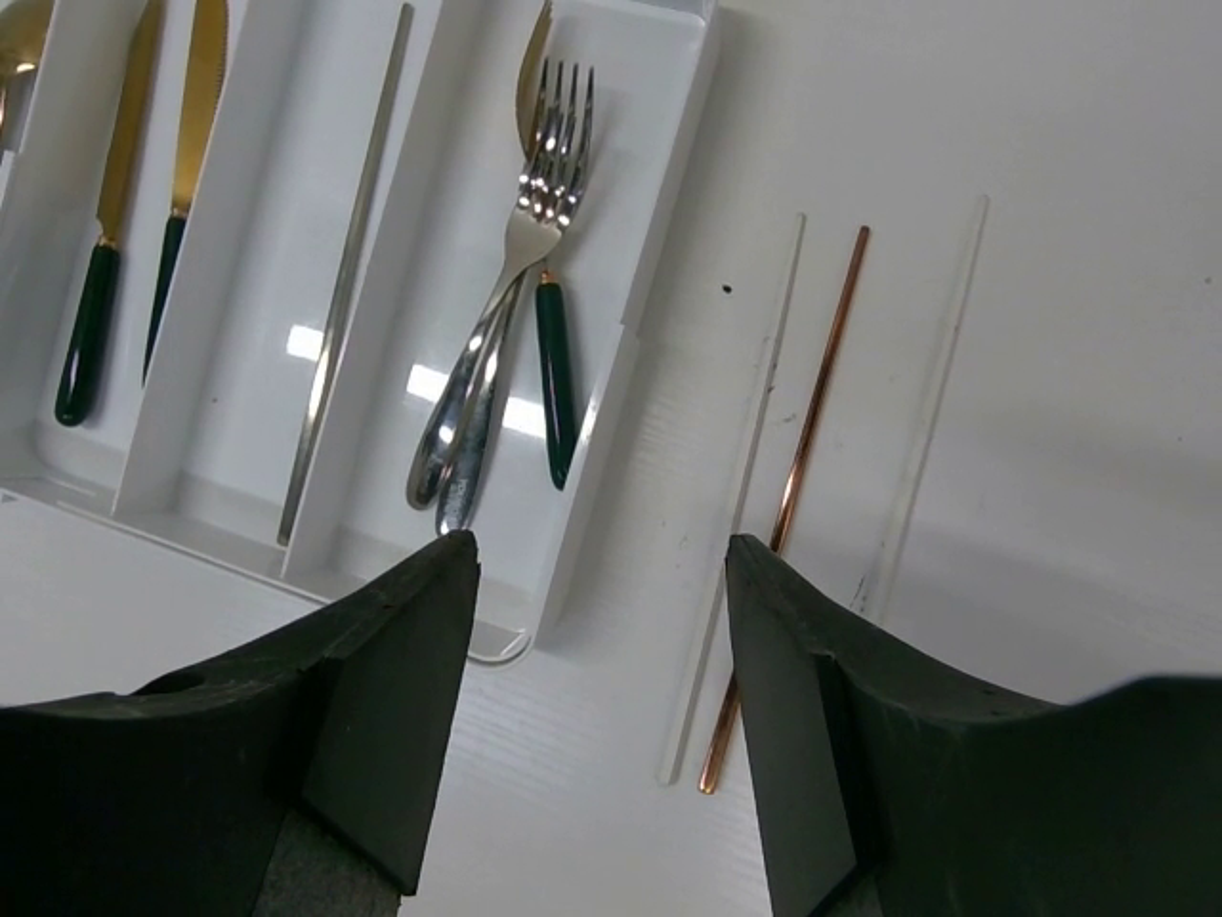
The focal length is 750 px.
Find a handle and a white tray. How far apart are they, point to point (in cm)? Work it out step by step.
Handle: at (86, 344), depth ≈ 32.9 cm
White tray: at (180, 463), depth ≈ 32.7 cm
Difference across the image ≈ 6.8 cm
Depth difference = 32.9 - 32.7 = 0.2 cm
Distance = sqrt(difference across the image^2 + depth difference^2) = sqrt(6.8^2 + 0.2^2) = 6.8 cm
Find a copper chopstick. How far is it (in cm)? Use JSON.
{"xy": [722, 730], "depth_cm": 29.8}
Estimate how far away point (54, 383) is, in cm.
34.0
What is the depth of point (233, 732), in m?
0.060
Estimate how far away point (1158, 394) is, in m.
0.270
